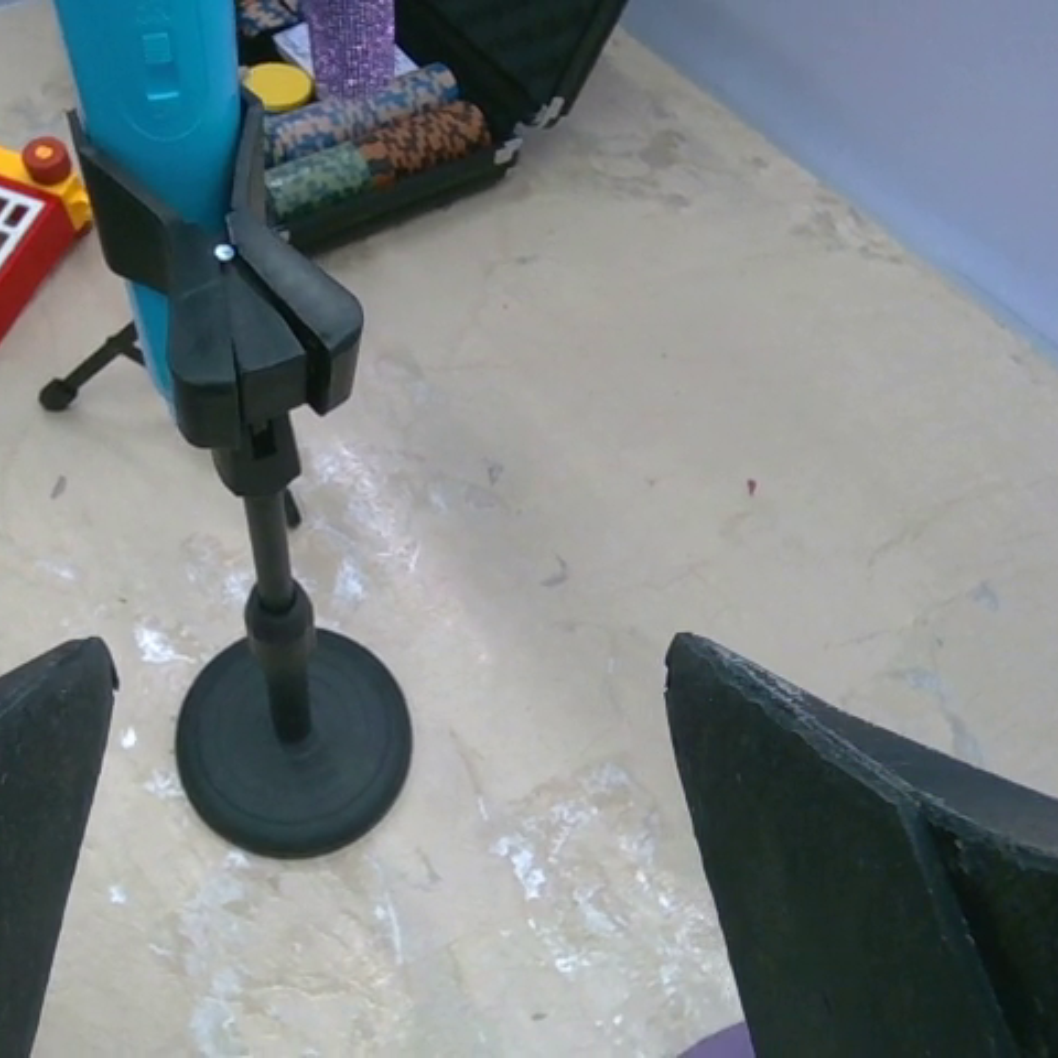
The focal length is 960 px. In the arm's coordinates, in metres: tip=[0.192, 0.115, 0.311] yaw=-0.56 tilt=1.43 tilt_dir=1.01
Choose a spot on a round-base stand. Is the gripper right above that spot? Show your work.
Round-base stand: pixel (289, 799)
Spot straight below the gripper: (364, 1023)
Error right in the image: about -0.036 m
Error up in the image: about 0.087 m
Image right, in the arm's axes = (cos(yaw), sin(yaw)) = (cos(-0.56), sin(-0.56)) = (0.847, -0.531)
Image up, in the arm's axes = (-sin(yaw), cos(yaw)) = (0.531, 0.847)
Move = error right * image right + error up * image up = -0.036 * (0.847, -0.531) + 0.087 * (0.531, 0.847) = (0.016, 0.093) m
Goal = tip + move = (0.192, 0.115) + (0.016, 0.093) = (0.208, 0.208) m
Distance to move = sqrt(0.016^2 + 0.093^2) = 0.094 m
Lined up (within 0.02 m)? 0.094 >= 0.02, so no
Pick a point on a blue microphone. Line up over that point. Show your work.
Blue microphone: pixel (153, 54)
Spot straight below the gripper: (364, 1023)
Error right in the image: about -0.046 m
Error up in the image: about 0.114 m
Image right, in the arm's axes = (cos(yaw), sin(yaw)) = (cos(-0.56), sin(-0.56)) = (0.847, -0.531)
Image up, in the arm's axes = (-sin(yaw), cos(yaw)) = (0.531, 0.847)
Move = error right * image right + error up * image up = -0.046 * (0.847, -0.531) + 0.114 * (0.531, 0.847) = (0.022, 0.121) m
Goal = tip + move = (0.192, 0.115) + (0.022, 0.121) = (0.214, 0.236) m
Distance to move = sqrt(0.022^2 + 0.121^2) = 0.123 m
Already lined up (within 0.02 m)? 0.123 >= 0.02, so no
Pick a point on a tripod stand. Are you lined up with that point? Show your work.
Tripod stand: pixel (296, 739)
Spot straight below the gripper: (364, 1023)
Error right in the image: about -0.034 m
Error up in the image: about 0.112 m
Image right, in the arm's axes = (cos(yaw), sin(yaw)) = (cos(-0.56), sin(-0.56)) = (0.847, -0.531)
Image up, in the arm's axes = (-sin(yaw), cos(yaw)) = (0.531, 0.847)
Move = error right * image right + error up * image up = -0.034 * (0.847, -0.531) + 0.112 * (0.531, 0.847) = (0.031, 0.113) m
Goal = tip + move = (0.192, 0.115) + (0.031, 0.113) = (0.223, 0.228) m
Distance to move = sqrt(0.031^2 + 0.113^2) = 0.117 m
Lined up (within 0.02 m)? 0.117 >= 0.02, so no
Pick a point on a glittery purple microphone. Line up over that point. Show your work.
Glittery purple microphone: pixel (360, 76)
Spot straight below the gripper: (364, 1023)
Error right in the image: about -0.010 m
Error up in the image: about 0.335 m
Image right, in the arm's axes = (cos(yaw), sin(yaw)) = (cos(-0.56), sin(-0.56)) = (0.847, -0.531)
Image up, in the arm's axes = (-sin(yaw), cos(yaw)) = (0.531, 0.847)
Move = error right * image right + error up * image up = -0.010 * (0.847, -0.531) + 0.335 * (0.531, 0.847) = (0.169, 0.289) m
Goal = tip + move = (0.192, 0.115) + (0.169, 0.289) = (0.361, 0.404) m
Distance to move = sqrt(0.169^2 + 0.289^2) = 0.335 m
Already lined up (within 0.02 m)? 0.335 >= 0.02, so no
